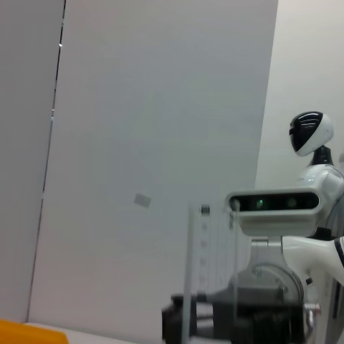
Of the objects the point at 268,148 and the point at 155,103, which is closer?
the point at 155,103

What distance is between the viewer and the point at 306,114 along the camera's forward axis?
6.742 ft

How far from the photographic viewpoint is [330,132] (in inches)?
79.21

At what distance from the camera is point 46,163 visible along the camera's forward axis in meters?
0.848

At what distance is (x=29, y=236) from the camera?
823 millimetres

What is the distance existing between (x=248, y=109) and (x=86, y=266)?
425 mm

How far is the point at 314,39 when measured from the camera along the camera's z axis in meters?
2.690

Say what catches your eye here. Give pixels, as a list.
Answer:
- ruler (195, 272)

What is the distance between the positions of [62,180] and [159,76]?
0.904 ft

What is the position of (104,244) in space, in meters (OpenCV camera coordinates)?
(-0.129, 0.139, 0.831)

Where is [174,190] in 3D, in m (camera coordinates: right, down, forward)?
(0.005, 0.036, 0.815)

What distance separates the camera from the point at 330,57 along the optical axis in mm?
2680

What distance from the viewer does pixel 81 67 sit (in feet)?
2.745

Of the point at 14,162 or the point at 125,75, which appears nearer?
the point at 14,162

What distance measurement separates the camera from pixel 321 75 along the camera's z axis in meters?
2.680

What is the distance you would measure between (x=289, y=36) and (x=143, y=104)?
2146 millimetres

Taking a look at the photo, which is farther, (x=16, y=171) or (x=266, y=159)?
(x=266, y=159)

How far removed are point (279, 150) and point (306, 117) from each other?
646 mm
